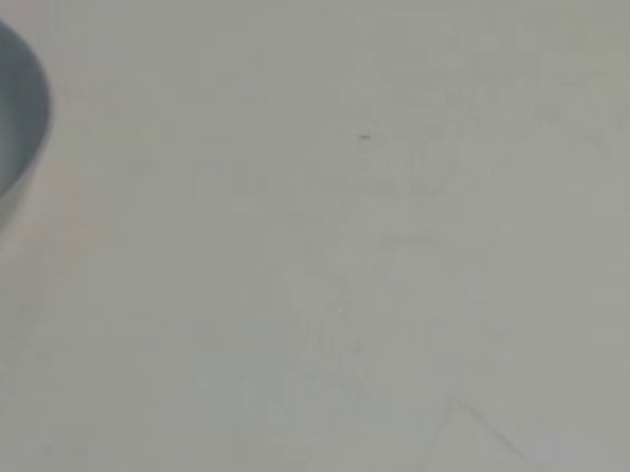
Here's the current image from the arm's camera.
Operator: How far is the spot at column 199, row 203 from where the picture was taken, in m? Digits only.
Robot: 0.39
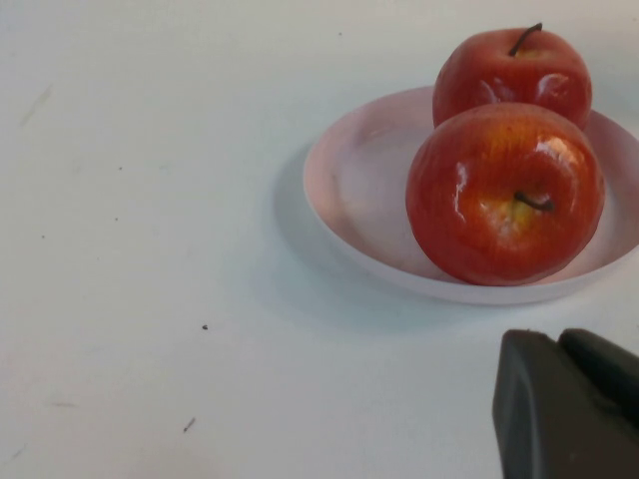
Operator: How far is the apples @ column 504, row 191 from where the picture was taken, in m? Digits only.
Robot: 0.24
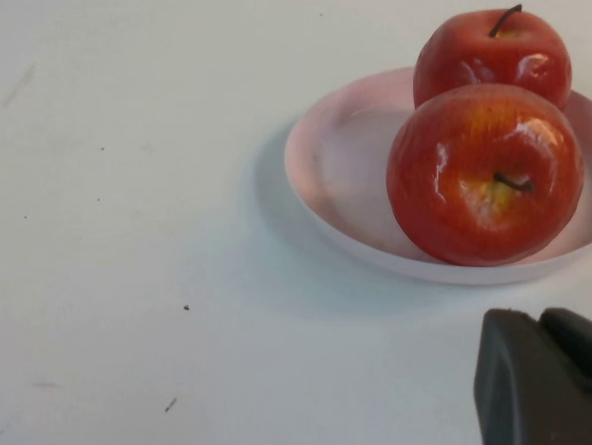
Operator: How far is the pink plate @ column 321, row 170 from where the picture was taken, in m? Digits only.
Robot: 0.35
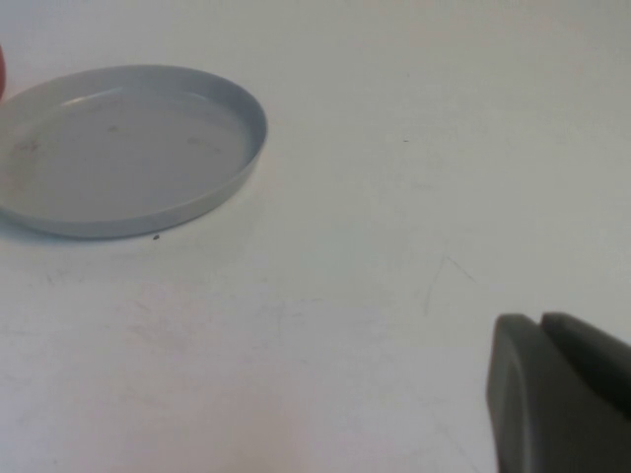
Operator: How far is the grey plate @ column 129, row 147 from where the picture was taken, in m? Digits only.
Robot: 0.41
